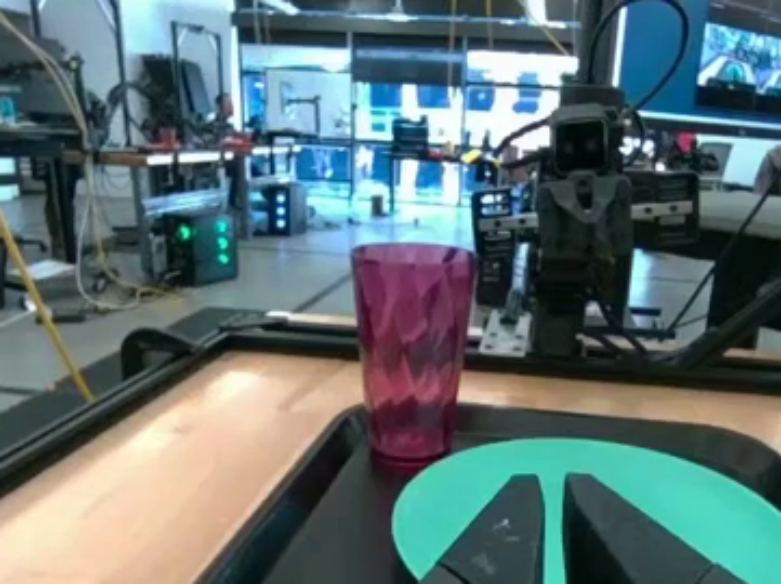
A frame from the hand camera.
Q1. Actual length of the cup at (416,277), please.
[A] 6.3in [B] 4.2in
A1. [A] 6.3in

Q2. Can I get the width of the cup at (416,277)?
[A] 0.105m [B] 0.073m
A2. [B] 0.073m

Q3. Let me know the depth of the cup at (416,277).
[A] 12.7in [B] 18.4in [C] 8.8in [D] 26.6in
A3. [B] 18.4in

